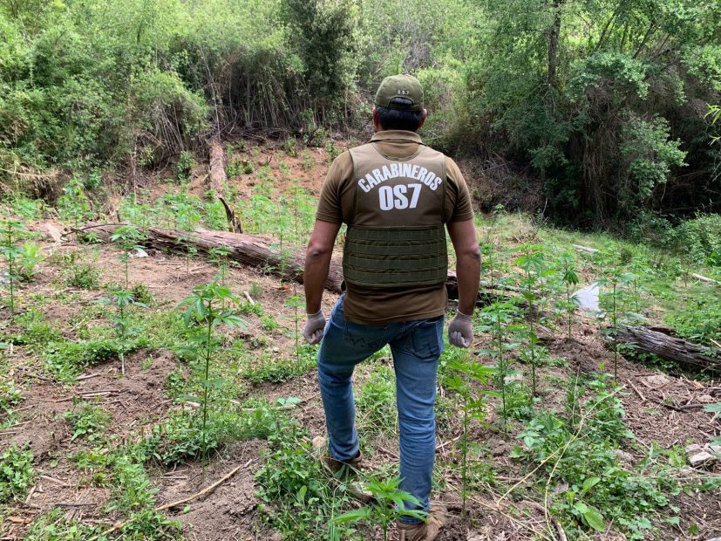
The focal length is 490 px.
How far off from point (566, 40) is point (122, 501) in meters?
14.5

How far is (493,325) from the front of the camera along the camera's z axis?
3.47m

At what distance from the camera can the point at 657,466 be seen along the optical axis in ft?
8.61

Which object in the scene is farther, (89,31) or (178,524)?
(89,31)

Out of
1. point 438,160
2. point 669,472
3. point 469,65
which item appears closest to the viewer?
point 438,160

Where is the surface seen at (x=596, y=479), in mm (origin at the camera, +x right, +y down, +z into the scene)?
(1144, 1011, 2352)

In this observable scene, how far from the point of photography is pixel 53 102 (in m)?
9.17

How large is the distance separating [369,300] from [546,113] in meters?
12.6

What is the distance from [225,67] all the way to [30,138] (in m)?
7.07

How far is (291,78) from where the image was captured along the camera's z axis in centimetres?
1568

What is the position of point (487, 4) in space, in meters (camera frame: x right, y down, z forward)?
(3.20, -6.67, 12.20)

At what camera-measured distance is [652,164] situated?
448 inches

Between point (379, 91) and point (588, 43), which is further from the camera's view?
point (588, 43)

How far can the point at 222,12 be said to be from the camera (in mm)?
14844

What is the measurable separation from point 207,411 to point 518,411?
6.26 feet

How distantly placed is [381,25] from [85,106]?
13.3 metres

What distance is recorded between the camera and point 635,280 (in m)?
4.38

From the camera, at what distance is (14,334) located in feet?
11.7

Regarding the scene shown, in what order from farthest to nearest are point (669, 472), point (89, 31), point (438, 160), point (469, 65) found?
point (469, 65)
point (89, 31)
point (669, 472)
point (438, 160)

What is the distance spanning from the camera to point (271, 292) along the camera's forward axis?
5277 millimetres

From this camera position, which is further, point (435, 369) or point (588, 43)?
point (588, 43)

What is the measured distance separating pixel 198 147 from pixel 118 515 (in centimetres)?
1311

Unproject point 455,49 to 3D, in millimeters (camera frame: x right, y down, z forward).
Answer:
(3352, -7795, 17125)
